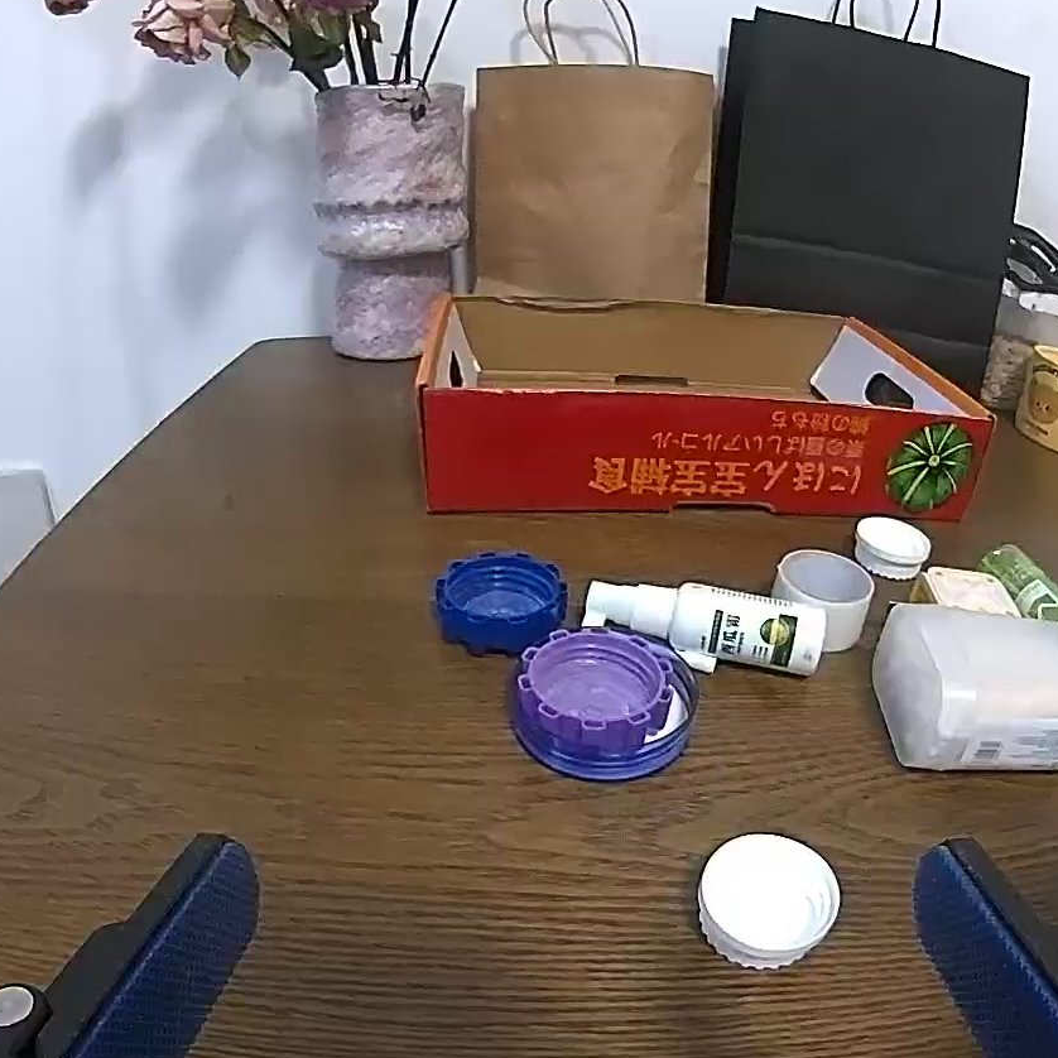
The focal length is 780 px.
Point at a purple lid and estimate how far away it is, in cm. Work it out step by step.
Position in the image: (599, 697)
Opposite edges: (510, 693), (694, 720)
Span in pixels = √((694 − 510)² + (720 − 693)²) = 186 px
Actual span ≈ 6.8 cm
Depth = focal length × actual span ÷ span in pixels = 780 × 6.8 ÷ 186 = 28.5 cm
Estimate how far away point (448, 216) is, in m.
0.567
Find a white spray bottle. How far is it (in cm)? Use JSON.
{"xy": [716, 624], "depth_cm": 29.8}
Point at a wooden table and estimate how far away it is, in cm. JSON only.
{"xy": [337, 1025], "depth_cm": 17.8}
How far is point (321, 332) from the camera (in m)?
0.705
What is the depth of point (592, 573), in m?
0.364
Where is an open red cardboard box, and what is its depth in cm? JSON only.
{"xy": [691, 457], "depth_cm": 39.5}
